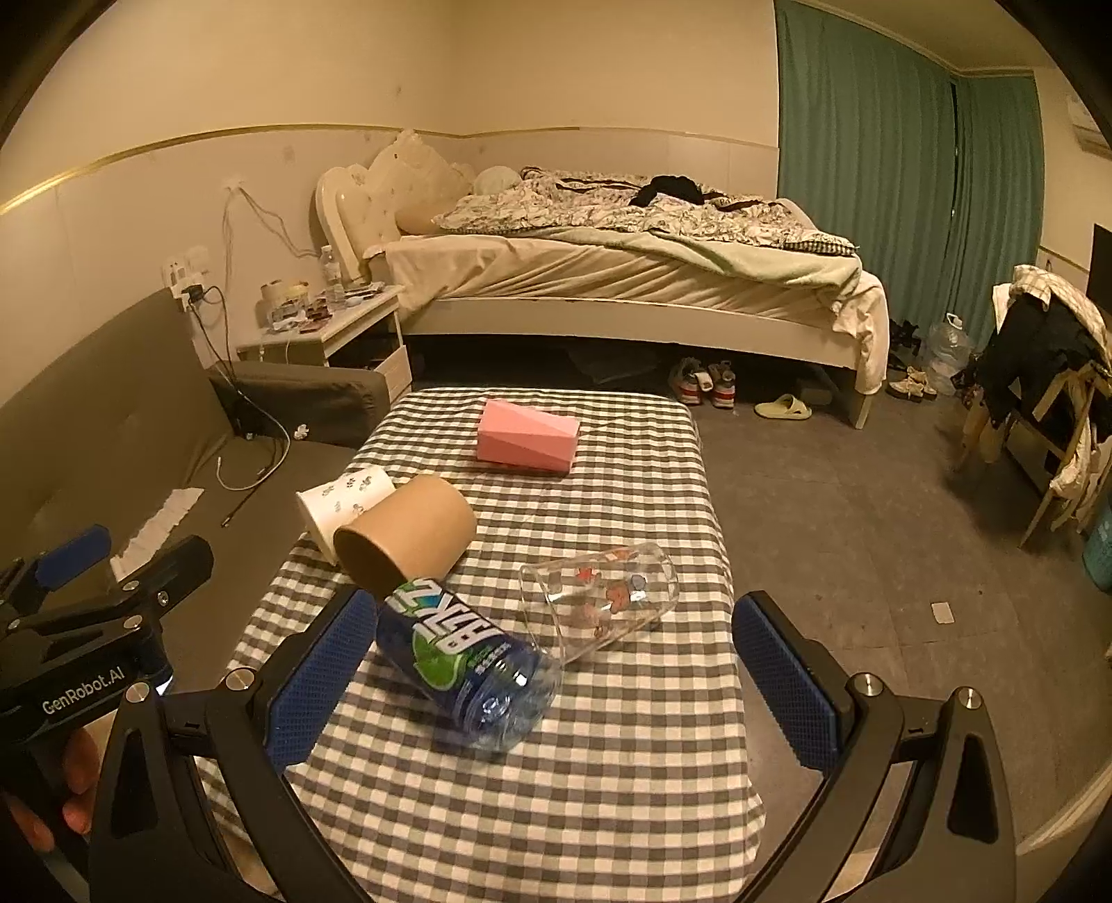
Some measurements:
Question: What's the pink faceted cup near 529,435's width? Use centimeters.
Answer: Probably around 6.6 cm.

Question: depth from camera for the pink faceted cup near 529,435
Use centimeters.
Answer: 41.8 cm or so.

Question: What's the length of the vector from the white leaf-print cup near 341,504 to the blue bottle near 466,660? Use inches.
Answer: Estimated: 7.3 in.

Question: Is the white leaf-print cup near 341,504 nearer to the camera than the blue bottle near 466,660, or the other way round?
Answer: It's the blue bottle.

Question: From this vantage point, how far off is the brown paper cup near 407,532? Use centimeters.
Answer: Maybe 28.7 cm.

